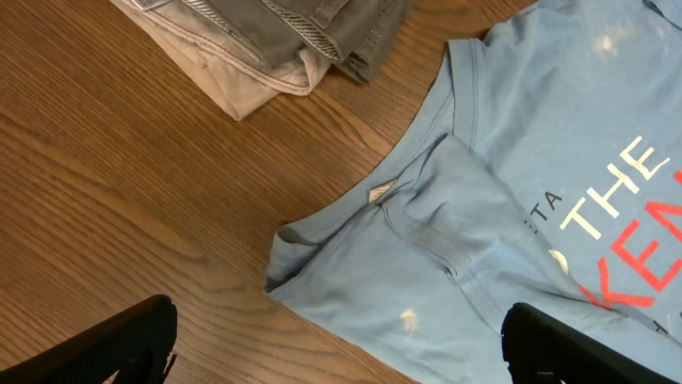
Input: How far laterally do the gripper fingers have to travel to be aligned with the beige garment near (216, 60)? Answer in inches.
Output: 3.5 inches to the left
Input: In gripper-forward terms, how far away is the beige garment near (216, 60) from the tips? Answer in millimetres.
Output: 191 millimetres
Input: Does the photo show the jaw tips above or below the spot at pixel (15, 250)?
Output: below
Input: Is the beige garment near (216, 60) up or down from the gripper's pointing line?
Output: up
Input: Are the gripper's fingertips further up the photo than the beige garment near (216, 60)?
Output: no
